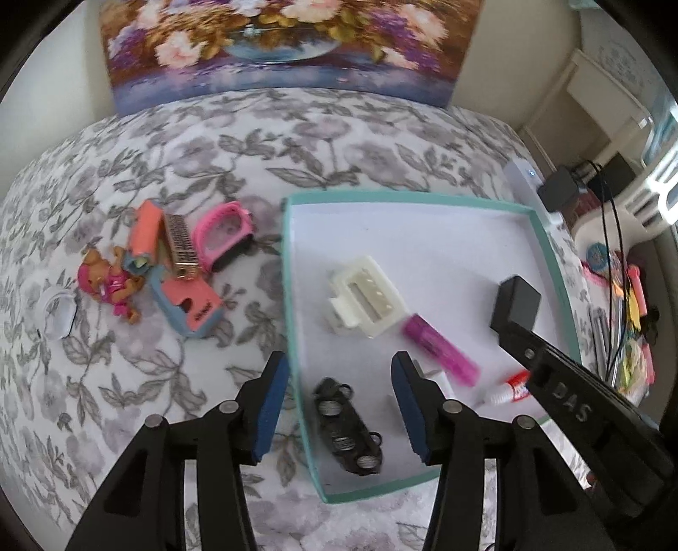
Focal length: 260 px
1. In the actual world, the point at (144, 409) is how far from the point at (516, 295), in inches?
In the real scene, the point at (144, 409) and the point at (516, 295) are separated by 13.3 inches, point to point.
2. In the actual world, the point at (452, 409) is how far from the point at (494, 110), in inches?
In the real scene, the point at (452, 409) and the point at (494, 110) are separated by 24.5 inches, point to point.
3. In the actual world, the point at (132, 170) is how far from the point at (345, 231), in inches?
In the real scene, the point at (132, 170) and the point at (345, 231) are separated by 11.2 inches, point to point.
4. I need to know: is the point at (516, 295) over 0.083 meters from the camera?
yes
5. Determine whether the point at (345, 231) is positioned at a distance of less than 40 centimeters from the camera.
yes
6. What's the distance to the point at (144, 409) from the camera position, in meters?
The distance from the camera to the point at (144, 409) is 0.154 meters.
